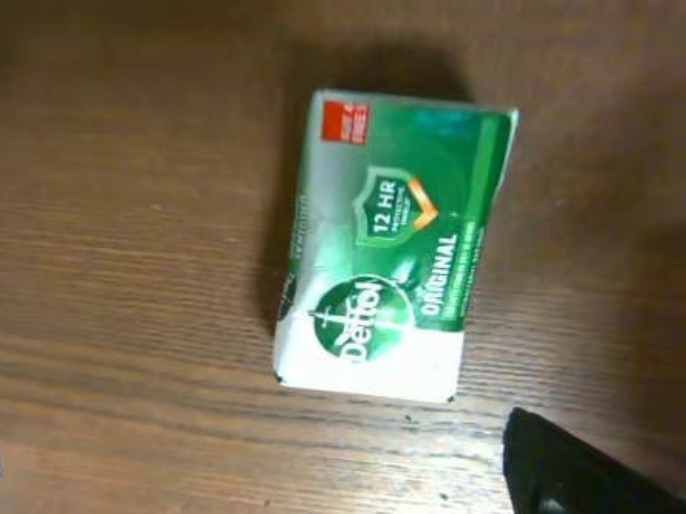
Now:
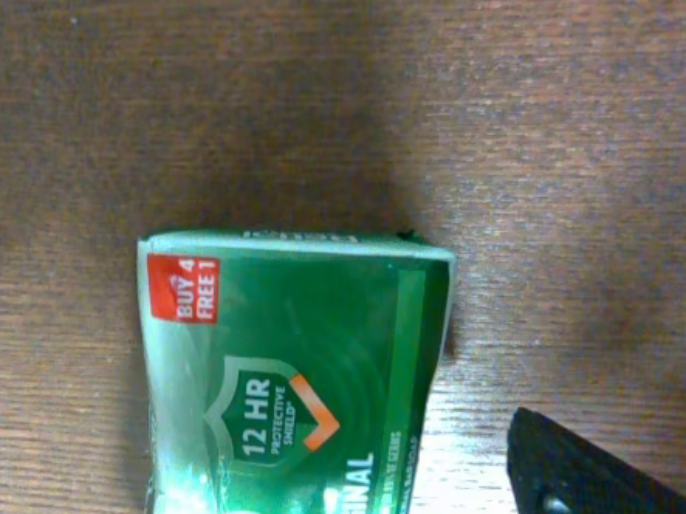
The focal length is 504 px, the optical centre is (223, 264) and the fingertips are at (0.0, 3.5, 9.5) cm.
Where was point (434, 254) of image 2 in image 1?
[503, 111]
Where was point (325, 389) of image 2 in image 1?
[430, 189]
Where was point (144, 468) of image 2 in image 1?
[272, 284]
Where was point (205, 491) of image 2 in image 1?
[344, 258]
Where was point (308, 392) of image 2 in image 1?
[419, 191]
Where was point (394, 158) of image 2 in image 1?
[471, 69]
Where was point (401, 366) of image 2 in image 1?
[478, 177]
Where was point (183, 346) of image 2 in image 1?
[341, 159]
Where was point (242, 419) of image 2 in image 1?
[376, 207]
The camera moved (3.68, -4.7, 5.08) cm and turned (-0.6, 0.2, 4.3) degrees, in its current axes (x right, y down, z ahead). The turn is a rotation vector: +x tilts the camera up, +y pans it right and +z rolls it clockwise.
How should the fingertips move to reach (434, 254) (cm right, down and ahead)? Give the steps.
In image 1: (503, 111)
Lens distortion: small
Corrected for the turn = (503, 111) rotated by (0.6, -0.2, -4.3) degrees = (489, 85)
Disparity in y = 85 - 254 = -169 px
Pixels from centre = 85 - 264 = -179 px
Depth = (focal length * move down - pixels from centre * move ahead) / disparity = (504 * (-4.7) - (-179) * 5.08) / (-169) = (-2368.8 - (-909.32)) / (-169) = -1459.48 / (-169) = 8.6 cm
Right of the camera = (x - centre x) * depth / focal length = (434 - 223) * 8.6 / 504 = 3.6 cm
Down from the camera = (y - centre y) * depth / focal length = (254 - 264) * 8.6 / 504 = -0.2 cm
Offset = (right, down, depth) - fingertips = (3.6, -0.2, 8.6) - (0.0, 3.5, 9.5) = (3.6, -3.7, -0.9) cm
Between the fingers? no
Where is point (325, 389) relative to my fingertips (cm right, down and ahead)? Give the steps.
In image 1: (430, 189)
Lens distortion: small
Corrected for the turn = (430, 189) rotated by (0.6, -0.2, -4.3) degrees = (422, 168)
Disparity in y = 168 - 389 = -221 px
Pixels from centre = 168 - 264 = -96 px
Depth = (focal length * move down - pixels from centre * move ahead) / disparity = (504 * (-4.7) - (-96) * 5.08) / (-221) = (-2368.8 - (-487.68)) / (-221) = -1881.12 / (-221) = 8.5 cm
Right of the camera = (x - centre x) * depth / focal length = (325 - 223) * 8.5 / 504 = 1.7 cm
Down from the camera = (y - centre y) * depth / focal length = (389 - 264) * 8.5 / 504 = 2.1 cm
Offset = (right, down, depth) - fingertips = (1.7, 2.1, 8.5) - (0.0, 3.5, 9.5) = (1.7, -1.4, -1.0) cm
Between the fingers? maybe
